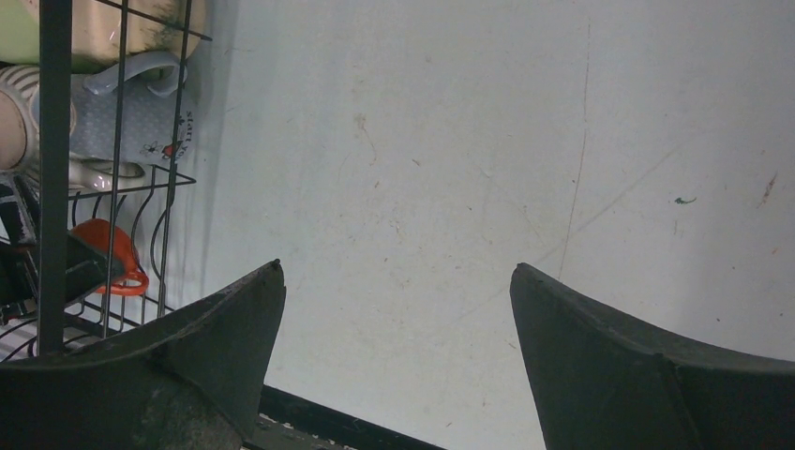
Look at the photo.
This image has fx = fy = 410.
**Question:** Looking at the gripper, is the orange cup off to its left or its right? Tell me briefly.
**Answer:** Compared with the jaws, the orange cup is off to the left.

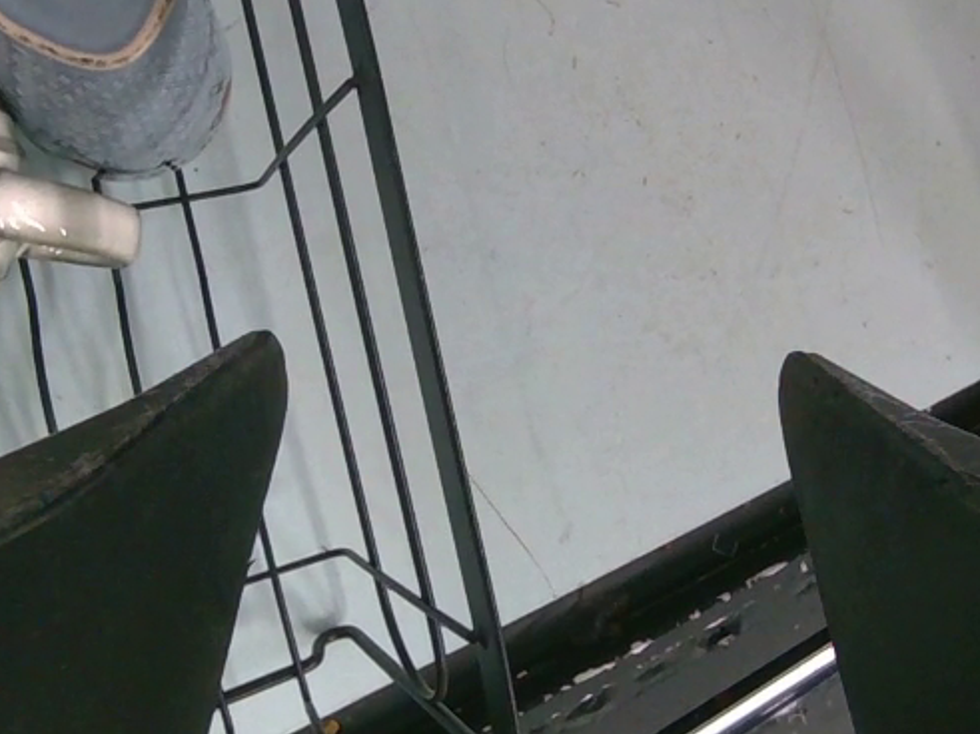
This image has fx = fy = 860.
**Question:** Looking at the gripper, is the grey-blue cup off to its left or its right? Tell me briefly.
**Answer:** Compared with the jaws, the grey-blue cup is off to the left.

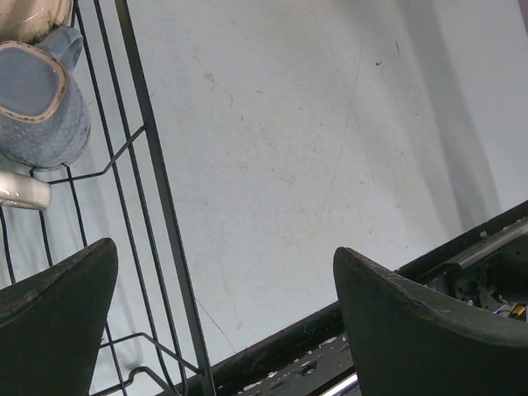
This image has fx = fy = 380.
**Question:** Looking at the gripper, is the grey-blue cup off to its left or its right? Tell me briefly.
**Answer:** Compared with the jaws, the grey-blue cup is off to the left.

